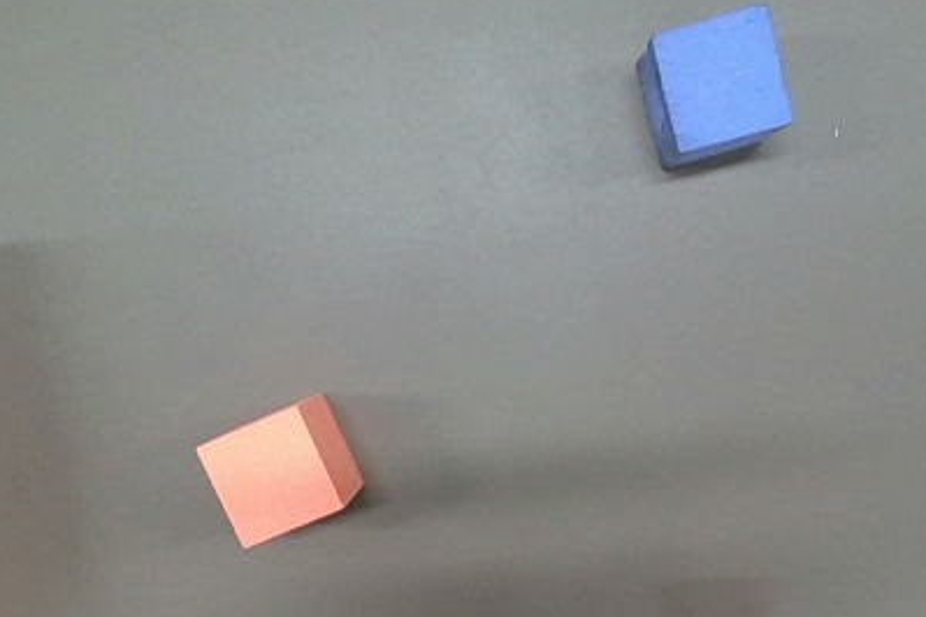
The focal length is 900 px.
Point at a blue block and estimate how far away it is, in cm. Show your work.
Location: (711, 73)
Opposite edges: (697, 23), (732, 148)
Apparent size = sqrt((732 - 697)**2 + (148 - 23)**2) = 130 px
Physical size ~ 6.2 cm
Distance = focal length * physical size / apparent size = 900 * 6.2 / 130 = 42.9 cm
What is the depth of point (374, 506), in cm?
53.8
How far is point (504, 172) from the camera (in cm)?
50.5
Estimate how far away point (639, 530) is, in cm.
53.9
